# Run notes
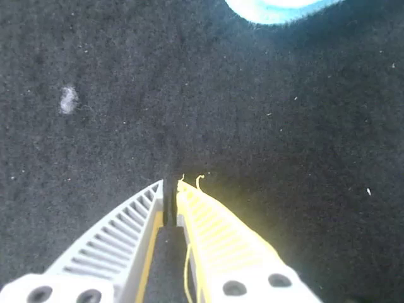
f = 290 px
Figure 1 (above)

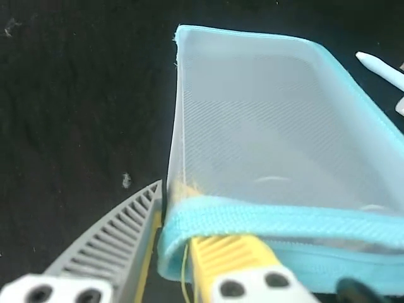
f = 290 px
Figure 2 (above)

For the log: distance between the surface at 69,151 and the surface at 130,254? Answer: 21.2 centimetres
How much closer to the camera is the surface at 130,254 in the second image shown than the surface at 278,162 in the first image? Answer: 5.6 centimetres
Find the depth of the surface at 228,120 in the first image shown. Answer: 14.7 centimetres
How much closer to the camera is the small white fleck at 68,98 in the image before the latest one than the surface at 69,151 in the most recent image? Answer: 12.1 centimetres
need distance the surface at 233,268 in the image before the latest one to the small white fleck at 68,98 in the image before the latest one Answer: 12.1 centimetres
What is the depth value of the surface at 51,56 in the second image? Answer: 28.2 centimetres
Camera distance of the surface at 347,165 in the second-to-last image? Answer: 14.3 centimetres
